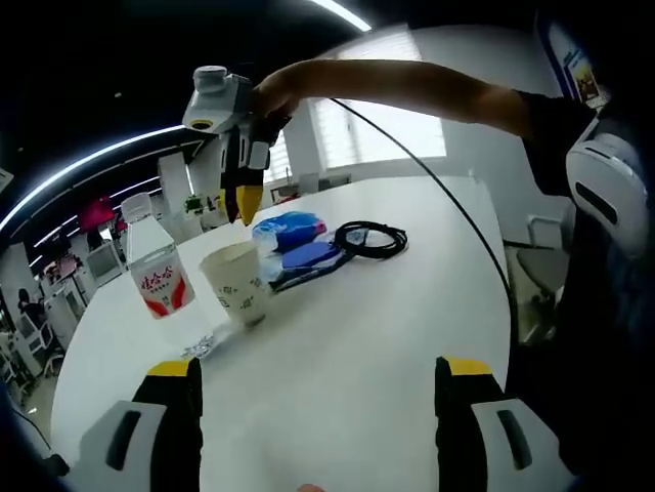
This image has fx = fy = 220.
How far back from the lens is the white table at x=388, y=309? Use cm.
21.7
What's the z-distance of the paper cup at x=235, y=282 from the camera? Use cm.
21.1
Guess how far the spot at x=469, y=166 is from the lens. Use cm.
165.9
What's the range from the camera to the spot at x=314, y=150? Use cm.
281.3
Is the spot at x=435, y=333 set back farther from the camera than the spot at x=431, y=134? Answer yes or no.
no
What's the camera depth reading for the spot at x=275, y=84? Use cm.
18.5
Of the two, the spot at x=305, y=158 and the spot at x=261, y=327, which is closest to the camera?
spot at x=261, y=327
I'd like to know the distance between the paper cup at x=235, y=282 and the white table at x=388, y=309. Use cm.
16.1
